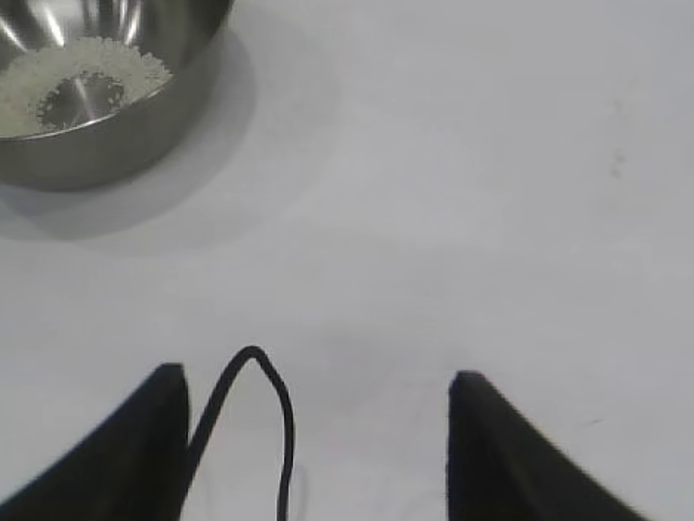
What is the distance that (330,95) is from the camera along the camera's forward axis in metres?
0.422

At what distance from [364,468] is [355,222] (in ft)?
0.396

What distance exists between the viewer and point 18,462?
1.040ft

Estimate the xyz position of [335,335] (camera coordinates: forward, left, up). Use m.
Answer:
(0.343, 0.005, -0.034)

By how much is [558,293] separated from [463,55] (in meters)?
0.160

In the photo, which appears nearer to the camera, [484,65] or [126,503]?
[126,503]

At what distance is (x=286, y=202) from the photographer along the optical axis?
0.383m

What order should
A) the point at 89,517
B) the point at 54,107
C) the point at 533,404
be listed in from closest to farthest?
the point at 89,517 → the point at 533,404 → the point at 54,107

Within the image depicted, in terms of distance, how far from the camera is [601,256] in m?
0.361

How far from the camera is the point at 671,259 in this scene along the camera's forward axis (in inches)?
14.13

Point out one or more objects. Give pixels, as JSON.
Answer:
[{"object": "thin black cable", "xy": [289, 432]}]

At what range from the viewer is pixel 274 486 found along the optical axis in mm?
309

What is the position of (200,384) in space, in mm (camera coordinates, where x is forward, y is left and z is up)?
(333, 64, -54)

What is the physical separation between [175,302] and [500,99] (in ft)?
0.677

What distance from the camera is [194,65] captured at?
1.099 feet

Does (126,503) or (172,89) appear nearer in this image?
(126,503)

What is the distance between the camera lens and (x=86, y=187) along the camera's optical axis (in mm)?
372

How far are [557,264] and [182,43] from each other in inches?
9.27
